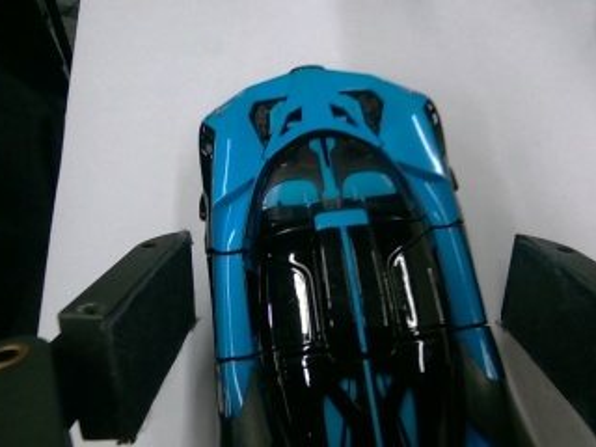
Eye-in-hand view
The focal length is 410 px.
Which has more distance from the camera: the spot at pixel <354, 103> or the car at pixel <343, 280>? the spot at pixel <354, 103>
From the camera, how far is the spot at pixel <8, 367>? roughly 5.4cm
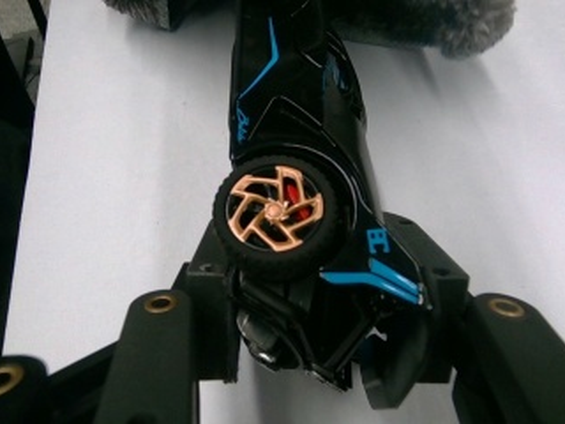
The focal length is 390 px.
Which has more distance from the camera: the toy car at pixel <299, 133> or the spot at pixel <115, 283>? the spot at pixel <115, 283>
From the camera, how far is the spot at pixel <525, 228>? roughly 13.6cm
